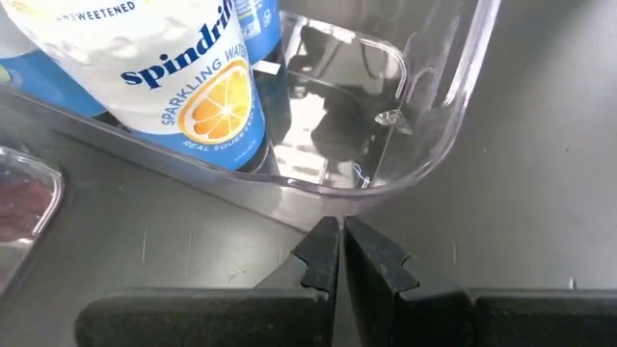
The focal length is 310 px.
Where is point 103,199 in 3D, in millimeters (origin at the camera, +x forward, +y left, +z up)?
(189, 127, -14)

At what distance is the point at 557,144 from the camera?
0.197 metres

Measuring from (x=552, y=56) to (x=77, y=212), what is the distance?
33.6 centimetres

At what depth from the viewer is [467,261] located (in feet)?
0.557

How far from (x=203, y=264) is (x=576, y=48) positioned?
0.297 metres

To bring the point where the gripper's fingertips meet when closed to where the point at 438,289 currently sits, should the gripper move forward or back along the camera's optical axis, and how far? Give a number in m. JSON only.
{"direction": "back", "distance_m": 0.051}

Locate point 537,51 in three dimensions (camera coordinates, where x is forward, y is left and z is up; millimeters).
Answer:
(226, -165, 91)

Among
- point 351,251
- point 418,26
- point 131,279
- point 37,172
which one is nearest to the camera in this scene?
point 351,251

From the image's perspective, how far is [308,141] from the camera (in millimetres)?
187

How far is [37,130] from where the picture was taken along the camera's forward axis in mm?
203

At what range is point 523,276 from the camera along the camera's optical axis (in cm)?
16.7

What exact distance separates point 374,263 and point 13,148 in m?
0.247

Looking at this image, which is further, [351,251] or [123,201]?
[123,201]

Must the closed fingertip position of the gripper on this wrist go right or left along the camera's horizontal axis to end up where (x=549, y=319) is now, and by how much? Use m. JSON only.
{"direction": "right", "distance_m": 0.017}

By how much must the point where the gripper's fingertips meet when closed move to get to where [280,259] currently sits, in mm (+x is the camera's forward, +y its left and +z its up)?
(62, 28, -27)

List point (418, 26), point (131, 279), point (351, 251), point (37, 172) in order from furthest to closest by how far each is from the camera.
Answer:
1. point (418, 26)
2. point (37, 172)
3. point (131, 279)
4. point (351, 251)

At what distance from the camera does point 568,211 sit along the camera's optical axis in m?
0.181

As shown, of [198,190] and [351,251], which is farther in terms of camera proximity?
[198,190]

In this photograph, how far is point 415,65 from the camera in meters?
0.224

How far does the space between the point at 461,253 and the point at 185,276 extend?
15.2cm

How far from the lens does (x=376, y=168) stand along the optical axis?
0.619ft

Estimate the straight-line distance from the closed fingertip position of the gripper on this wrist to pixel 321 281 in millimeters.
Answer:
49

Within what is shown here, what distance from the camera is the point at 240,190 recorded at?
0.169 metres

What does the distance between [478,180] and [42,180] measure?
0.879 feet

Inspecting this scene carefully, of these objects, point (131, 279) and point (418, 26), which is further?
point (418, 26)

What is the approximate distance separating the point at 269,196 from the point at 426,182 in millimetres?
94

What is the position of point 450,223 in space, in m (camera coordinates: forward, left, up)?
(0.178, -0.079, -0.027)
